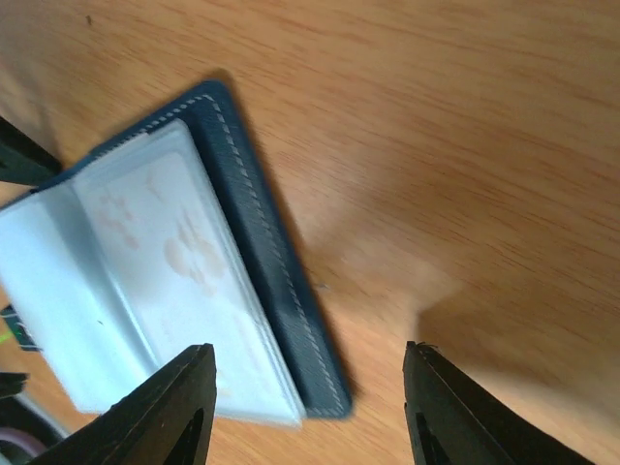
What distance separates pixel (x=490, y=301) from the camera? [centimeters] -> 8.6 cm
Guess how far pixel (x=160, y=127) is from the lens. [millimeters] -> 107 mm
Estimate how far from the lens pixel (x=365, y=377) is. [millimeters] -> 111 mm
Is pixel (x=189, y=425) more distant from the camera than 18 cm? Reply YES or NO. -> NO
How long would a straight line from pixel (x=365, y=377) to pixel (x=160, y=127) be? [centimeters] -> 9.3 cm
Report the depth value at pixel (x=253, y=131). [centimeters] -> 9.8 cm
